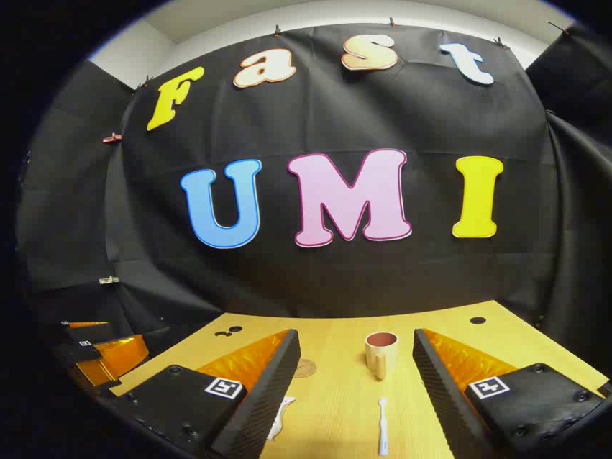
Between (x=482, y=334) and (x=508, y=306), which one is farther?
(x=508, y=306)

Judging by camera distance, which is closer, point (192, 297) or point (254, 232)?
point (254, 232)

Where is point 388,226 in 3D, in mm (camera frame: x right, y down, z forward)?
(239, -8, 642)

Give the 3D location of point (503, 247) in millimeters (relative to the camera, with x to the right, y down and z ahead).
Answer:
(658, 70, 573)

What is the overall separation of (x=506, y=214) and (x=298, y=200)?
2.254ft

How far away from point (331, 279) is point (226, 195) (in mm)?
449

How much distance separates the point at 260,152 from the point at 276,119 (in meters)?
0.126

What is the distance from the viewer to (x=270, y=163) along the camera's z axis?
66.0 centimetres

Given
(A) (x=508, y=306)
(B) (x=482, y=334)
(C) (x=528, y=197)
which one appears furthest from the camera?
(A) (x=508, y=306)

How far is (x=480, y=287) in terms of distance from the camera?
61.9cm

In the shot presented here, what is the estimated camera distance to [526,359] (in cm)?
25.4

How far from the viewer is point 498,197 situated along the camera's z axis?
549 millimetres

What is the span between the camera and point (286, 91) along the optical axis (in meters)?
0.615

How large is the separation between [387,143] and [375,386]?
0.716 metres

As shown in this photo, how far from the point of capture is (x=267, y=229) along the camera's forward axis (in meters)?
0.704

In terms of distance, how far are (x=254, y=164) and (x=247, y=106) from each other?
233 millimetres

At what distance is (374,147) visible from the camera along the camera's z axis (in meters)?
0.608

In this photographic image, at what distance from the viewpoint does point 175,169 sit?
2.277 ft

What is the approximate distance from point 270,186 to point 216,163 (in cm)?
21.0

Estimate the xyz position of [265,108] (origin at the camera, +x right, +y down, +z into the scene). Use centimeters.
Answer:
(-14.8, -42.7, 63.4)

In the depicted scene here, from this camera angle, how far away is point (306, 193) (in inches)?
25.92

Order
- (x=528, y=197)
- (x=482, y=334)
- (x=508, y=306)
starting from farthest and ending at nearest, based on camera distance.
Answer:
(x=508, y=306)
(x=528, y=197)
(x=482, y=334)

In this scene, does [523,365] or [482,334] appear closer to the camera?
[523,365]
